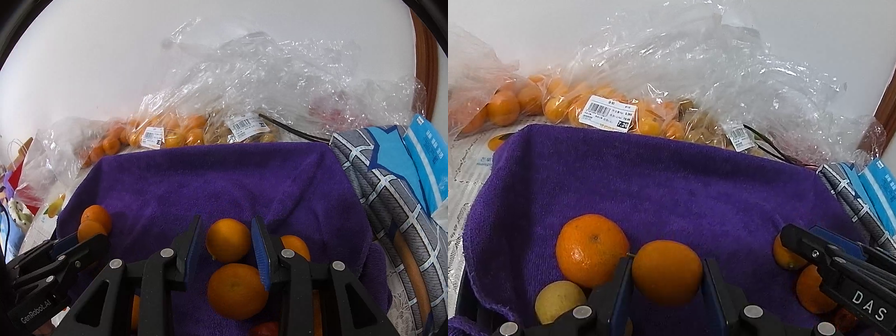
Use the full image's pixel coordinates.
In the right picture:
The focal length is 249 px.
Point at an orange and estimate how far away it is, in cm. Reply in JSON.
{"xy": [668, 271], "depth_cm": 10.4}
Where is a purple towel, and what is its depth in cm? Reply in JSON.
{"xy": [663, 187], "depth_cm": 21.7}
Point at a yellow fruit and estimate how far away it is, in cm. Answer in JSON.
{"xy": [559, 301], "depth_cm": 10.1}
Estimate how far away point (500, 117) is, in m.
0.217
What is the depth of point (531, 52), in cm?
26.2
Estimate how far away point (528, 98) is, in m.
0.243
